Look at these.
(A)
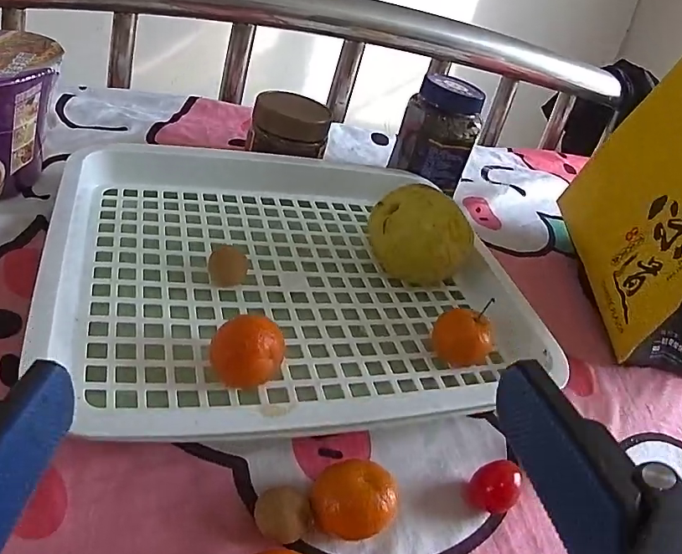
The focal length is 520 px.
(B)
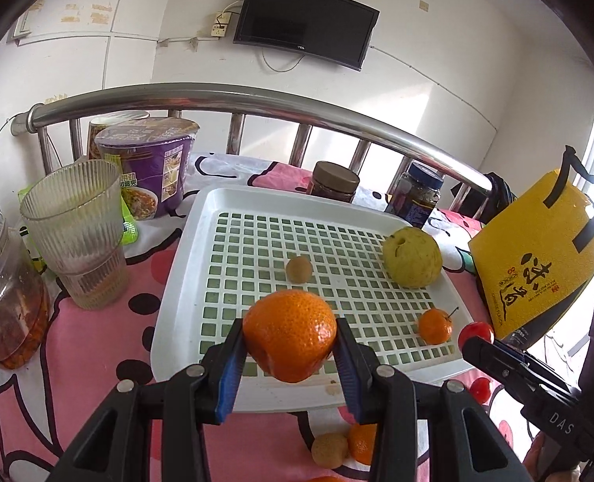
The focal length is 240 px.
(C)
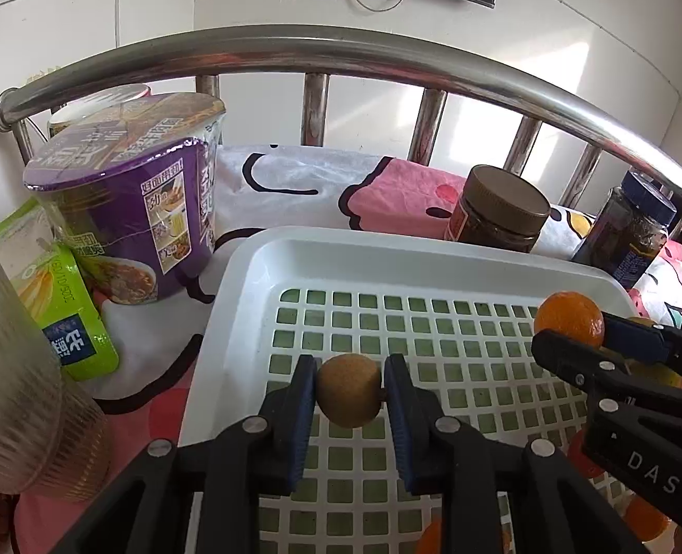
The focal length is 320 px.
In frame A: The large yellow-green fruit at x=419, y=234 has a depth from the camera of thirty-four centimetres.
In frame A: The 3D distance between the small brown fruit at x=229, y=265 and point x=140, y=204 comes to ten centimetres.
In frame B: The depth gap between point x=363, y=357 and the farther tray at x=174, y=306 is seven centimetres.
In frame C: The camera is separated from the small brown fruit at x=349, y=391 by ten centimetres.
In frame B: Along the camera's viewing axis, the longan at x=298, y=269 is twenty-two centimetres out.
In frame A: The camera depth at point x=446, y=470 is twenty-seven centimetres.
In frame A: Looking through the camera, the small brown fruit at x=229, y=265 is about thirty-one centimetres away.
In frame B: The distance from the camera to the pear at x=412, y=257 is twenty-four centimetres.
